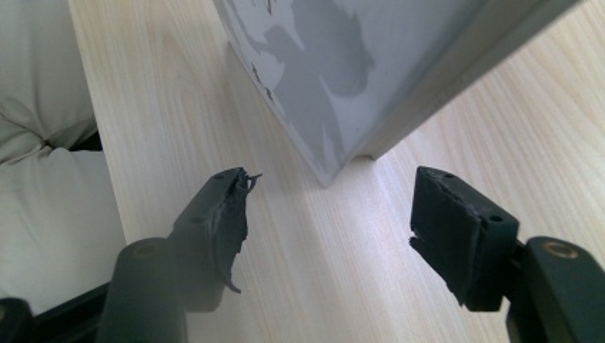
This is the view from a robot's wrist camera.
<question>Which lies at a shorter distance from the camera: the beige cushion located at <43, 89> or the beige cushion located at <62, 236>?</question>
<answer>The beige cushion located at <62, 236>.</answer>
